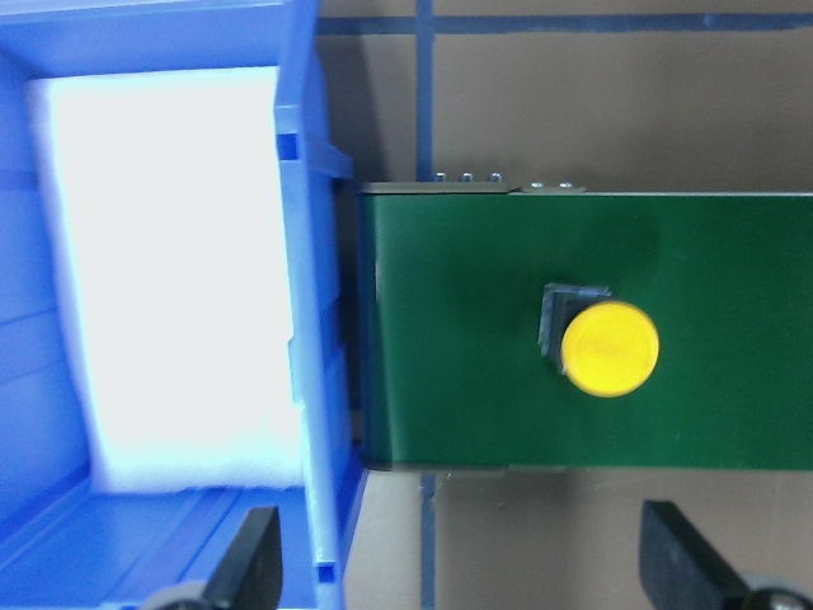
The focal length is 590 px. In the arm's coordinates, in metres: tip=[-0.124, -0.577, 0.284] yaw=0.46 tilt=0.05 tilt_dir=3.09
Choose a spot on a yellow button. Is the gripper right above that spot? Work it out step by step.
Yellow button: pixel (611, 343)
Spot straight below the gripper: (449, 391)
Error right in the image ≈ 0.068 m
Error up in the image ≈ 0.032 m
Image right, in the arm's axes = (cos(yaw), sin(yaw)) = (cos(0.46), sin(0.46)) = (0.896, 0.444)
Image up, in the arm's axes = (-sin(yaw), cos(yaw)) = (-0.444, 0.896)
Move = error right × image right + error up × image up = 0.068 × (0.896, 0.444) + 0.032 × (-0.444, 0.896) = (0.047, 0.059) m
Goal = tip + move = (-0.124, -0.577) + (0.047, 0.059) = (-0.077, -0.518) m
Distance to move = √(0.047² + 0.059²) = 0.075 m
Lined up (within 0.02 m)? 0.075 ≥ 0.02, so no
